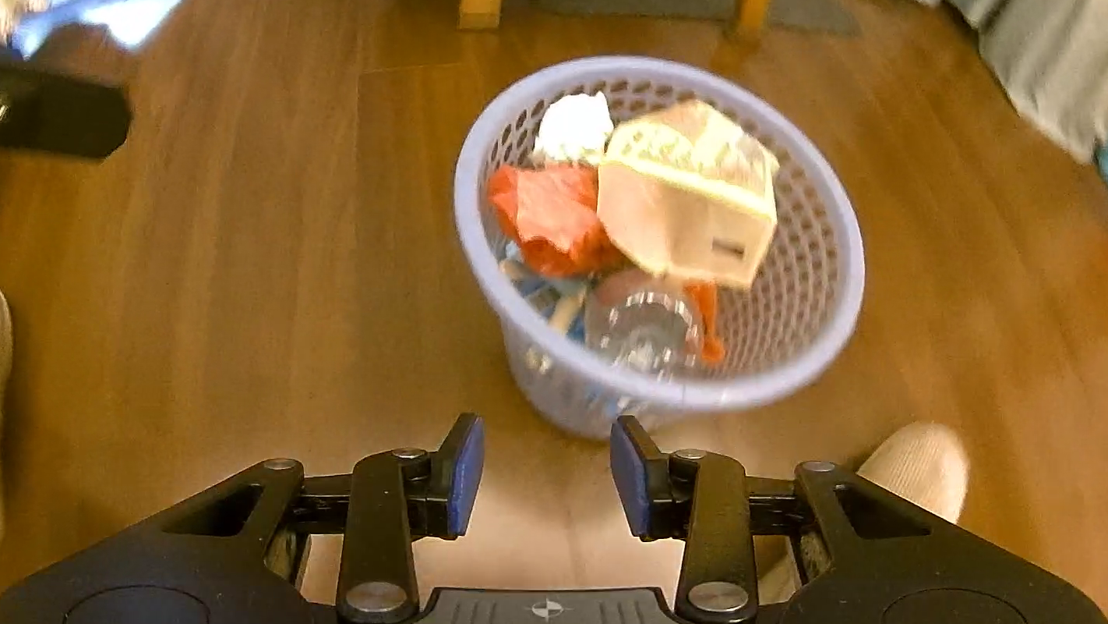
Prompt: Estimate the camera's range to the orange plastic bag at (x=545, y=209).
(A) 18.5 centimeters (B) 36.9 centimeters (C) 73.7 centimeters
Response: (B) 36.9 centimeters

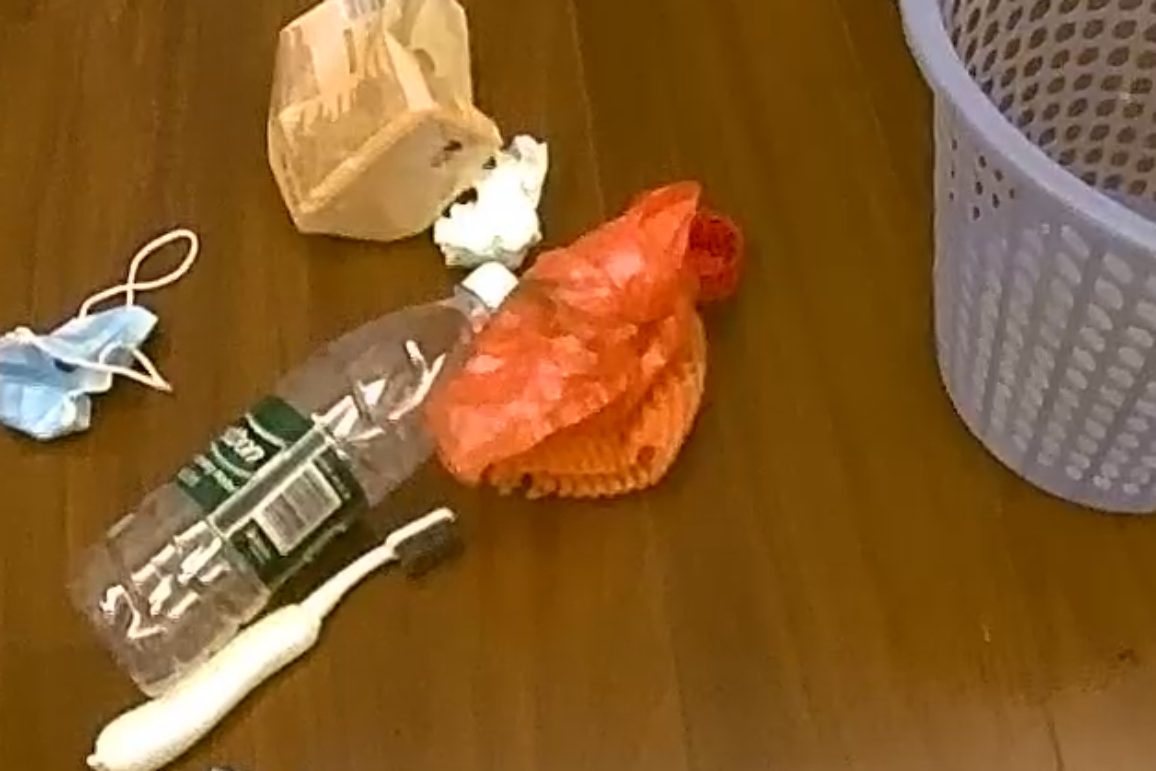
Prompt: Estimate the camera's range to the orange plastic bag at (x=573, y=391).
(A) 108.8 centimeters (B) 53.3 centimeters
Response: (B) 53.3 centimeters

